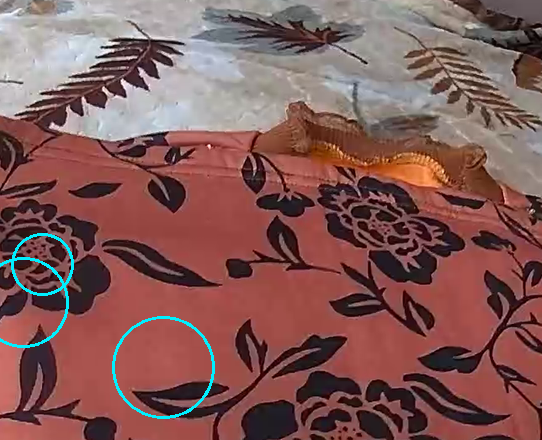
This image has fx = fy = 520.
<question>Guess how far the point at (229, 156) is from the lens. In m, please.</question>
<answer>It's roughly 0.283 metres from the lens.</answer>
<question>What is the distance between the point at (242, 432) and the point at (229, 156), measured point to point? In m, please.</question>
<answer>Straight line: 0.160 metres.</answer>
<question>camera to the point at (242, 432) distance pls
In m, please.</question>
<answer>0.164 metres or so.</answer>
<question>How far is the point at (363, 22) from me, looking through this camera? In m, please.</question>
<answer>Around 0.516 metres.</answer>
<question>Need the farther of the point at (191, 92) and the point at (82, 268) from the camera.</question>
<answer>The point at (191, 92) is more distant.</answer>
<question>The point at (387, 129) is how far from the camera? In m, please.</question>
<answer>The point at (387, 129) sits about 0.376 metres away.</answer>
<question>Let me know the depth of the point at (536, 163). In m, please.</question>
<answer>It's 0.395 metres away.</answer>
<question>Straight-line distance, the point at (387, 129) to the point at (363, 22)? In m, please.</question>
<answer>Best guess: 0.201 metres.</answer>
